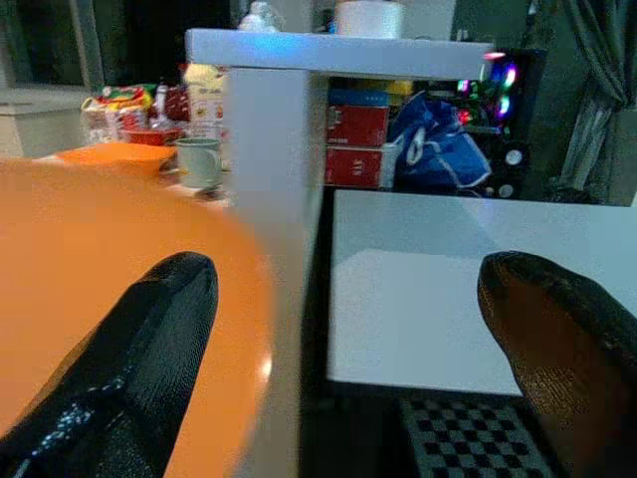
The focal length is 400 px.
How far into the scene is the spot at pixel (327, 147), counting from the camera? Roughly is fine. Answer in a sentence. The estimated depth of the spot at pixel (327, 147) from the camera is 105cm.
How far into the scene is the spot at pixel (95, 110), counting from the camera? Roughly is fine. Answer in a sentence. The estimated depth of the spot at pixel (95, 110) from the camera is 95cm.
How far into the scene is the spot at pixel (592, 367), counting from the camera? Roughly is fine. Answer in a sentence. The estimated depth of the spot at pixel (592, 367) from the camera is 6cm.
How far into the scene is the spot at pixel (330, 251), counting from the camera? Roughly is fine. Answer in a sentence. The estimated depth of the spot at pixel (330, 251) from the camera is 70cm.
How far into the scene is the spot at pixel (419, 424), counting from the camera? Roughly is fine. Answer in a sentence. The estimated depth of the spot at pixel (419, 424) from the camera is 93cm.
